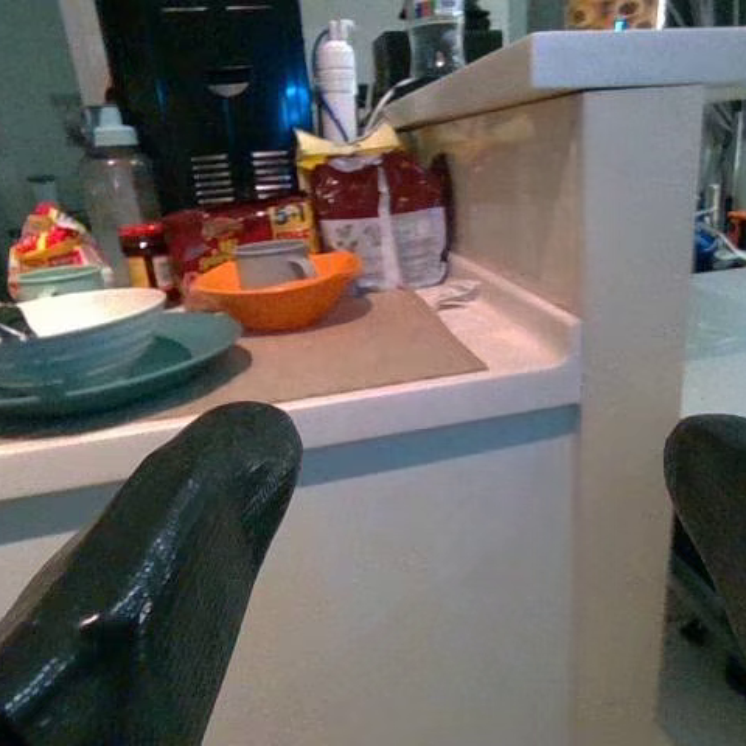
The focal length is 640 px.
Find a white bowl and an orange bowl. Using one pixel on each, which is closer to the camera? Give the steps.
White bowl: at (94, 333), depth ~ 43.4 cm
Orange bowl: at (288, 306), depth ~ 60.3 cm
Compare the depths: 43.4 < 60.3
Closer: white bowl
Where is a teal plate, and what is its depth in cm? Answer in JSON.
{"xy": [190, 341], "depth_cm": 55.3}
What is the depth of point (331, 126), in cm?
91.3
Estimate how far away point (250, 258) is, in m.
0.627
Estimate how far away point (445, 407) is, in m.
0.450
